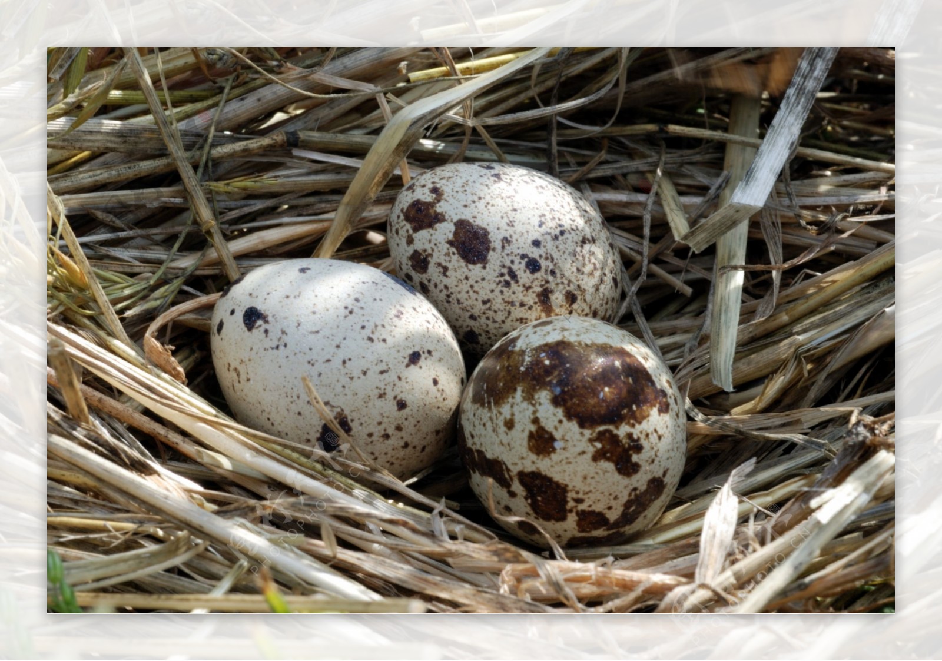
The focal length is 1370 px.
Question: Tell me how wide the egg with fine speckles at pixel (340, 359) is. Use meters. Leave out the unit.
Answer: 0.023

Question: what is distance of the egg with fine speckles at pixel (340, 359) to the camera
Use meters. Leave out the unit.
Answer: 0.165

